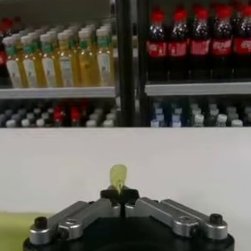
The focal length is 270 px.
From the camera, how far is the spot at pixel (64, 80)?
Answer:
1019mm
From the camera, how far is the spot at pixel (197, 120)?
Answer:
1007mm
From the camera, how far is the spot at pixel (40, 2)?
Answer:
1214mm
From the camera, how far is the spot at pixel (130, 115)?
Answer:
945mm
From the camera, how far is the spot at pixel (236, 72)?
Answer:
943mm
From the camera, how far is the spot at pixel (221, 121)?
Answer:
994mm
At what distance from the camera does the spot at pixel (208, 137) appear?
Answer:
449mm
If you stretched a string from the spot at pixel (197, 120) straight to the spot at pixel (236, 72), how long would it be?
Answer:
208mm
